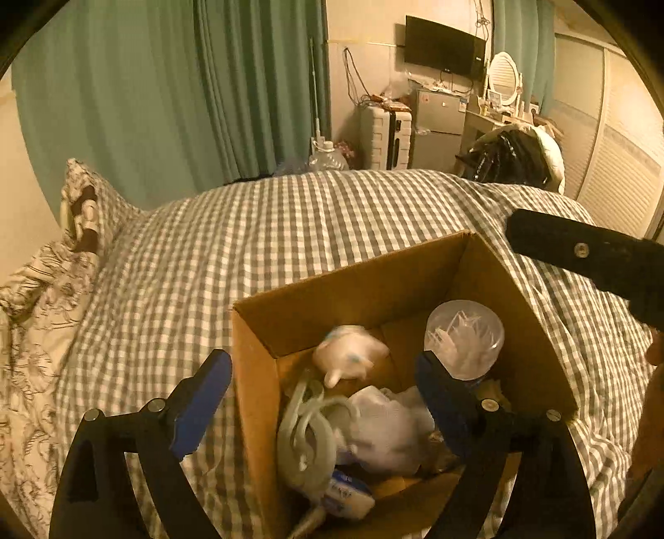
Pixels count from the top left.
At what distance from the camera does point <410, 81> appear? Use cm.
131.2
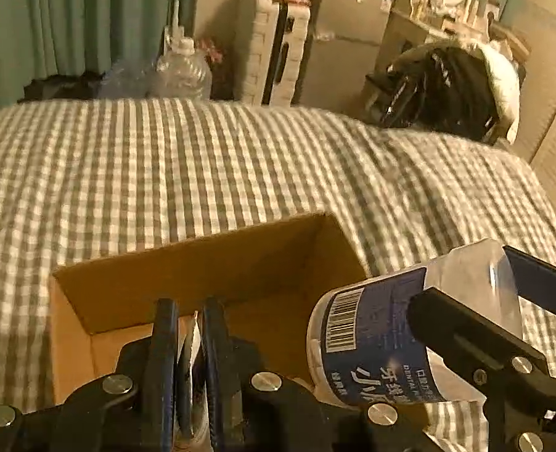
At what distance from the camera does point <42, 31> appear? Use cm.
154.3
